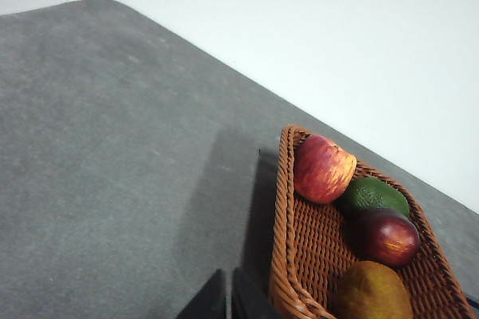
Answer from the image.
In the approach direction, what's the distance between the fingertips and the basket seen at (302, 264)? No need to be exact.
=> That'd be 18 cm.
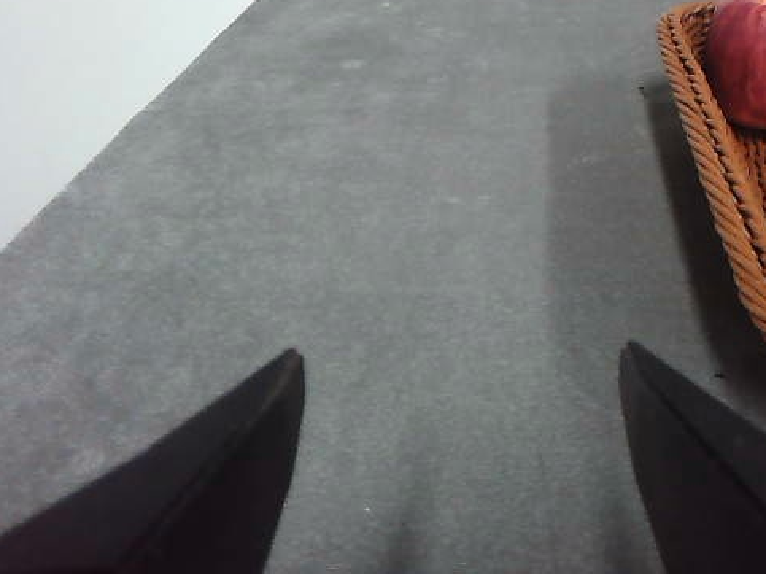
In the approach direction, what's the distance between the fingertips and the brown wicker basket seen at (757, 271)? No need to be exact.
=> That'd be 9 cm.
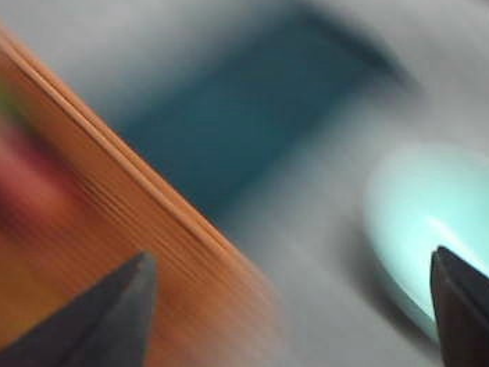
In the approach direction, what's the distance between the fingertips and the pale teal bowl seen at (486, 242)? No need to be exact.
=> That'd be 27 cm.
